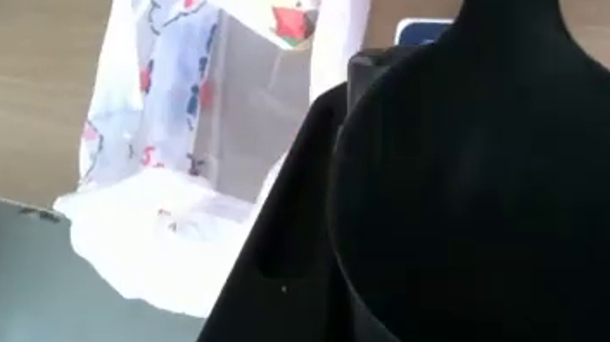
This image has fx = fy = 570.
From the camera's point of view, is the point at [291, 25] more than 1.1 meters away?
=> No.
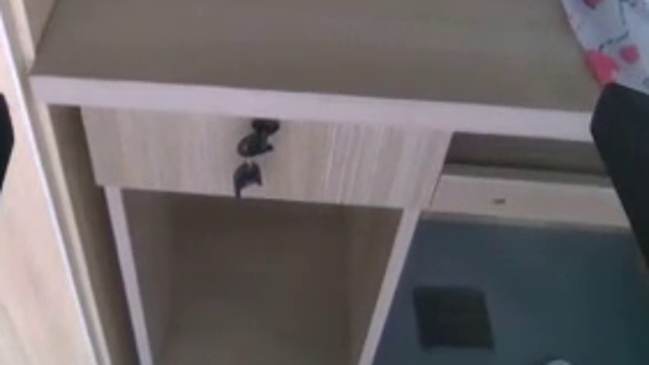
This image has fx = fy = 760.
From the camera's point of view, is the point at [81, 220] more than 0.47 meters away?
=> Yes.
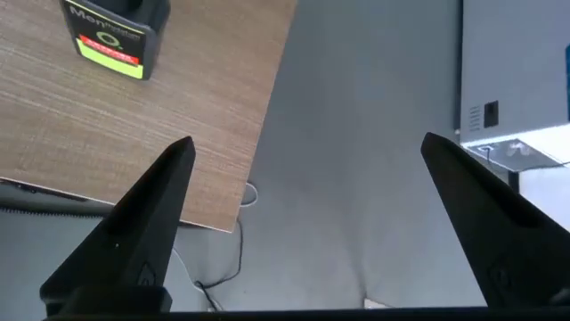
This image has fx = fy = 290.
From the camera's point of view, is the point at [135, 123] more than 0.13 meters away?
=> Yes.
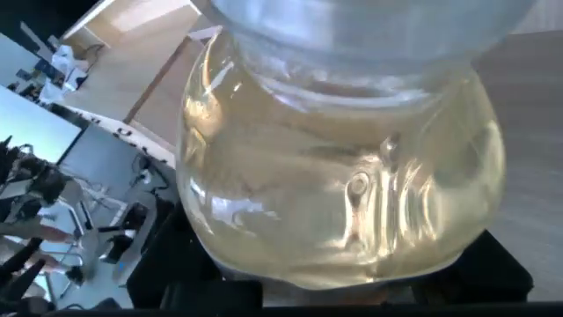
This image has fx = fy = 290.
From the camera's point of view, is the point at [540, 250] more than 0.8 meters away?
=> No.
